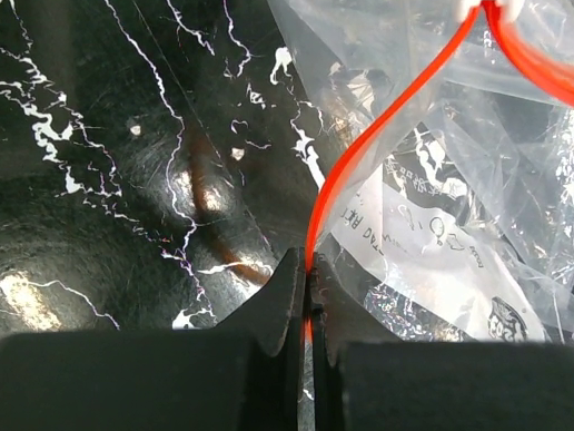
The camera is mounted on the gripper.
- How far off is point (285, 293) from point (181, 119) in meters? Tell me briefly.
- ~0.135 m
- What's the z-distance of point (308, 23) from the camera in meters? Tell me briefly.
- Around 0.226 m.
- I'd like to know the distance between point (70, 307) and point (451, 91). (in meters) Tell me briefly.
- Somewhere around 0.240 m.
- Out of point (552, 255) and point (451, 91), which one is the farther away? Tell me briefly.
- Point (552, 255) sits farther back.
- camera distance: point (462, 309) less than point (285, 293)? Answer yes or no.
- no
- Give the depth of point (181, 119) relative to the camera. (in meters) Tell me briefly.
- 0.211 m, roughly.
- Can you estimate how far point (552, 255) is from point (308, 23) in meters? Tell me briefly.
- My estimate is 0.237 m.
